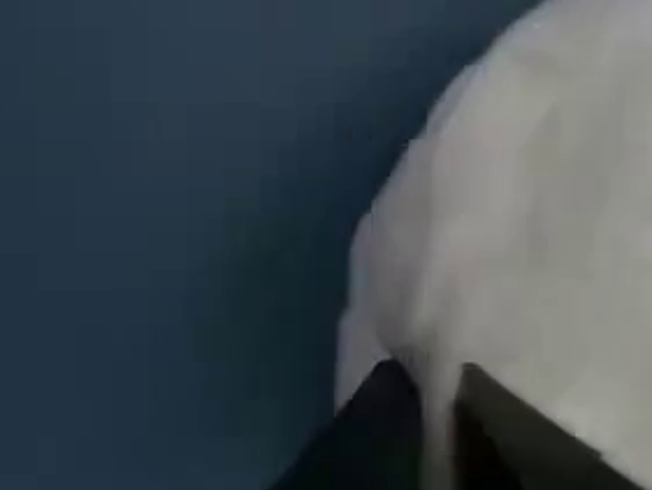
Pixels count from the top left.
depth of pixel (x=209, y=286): 4.9 inches.
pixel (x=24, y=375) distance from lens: 4.5 inches.
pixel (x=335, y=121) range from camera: 5.1 inches.
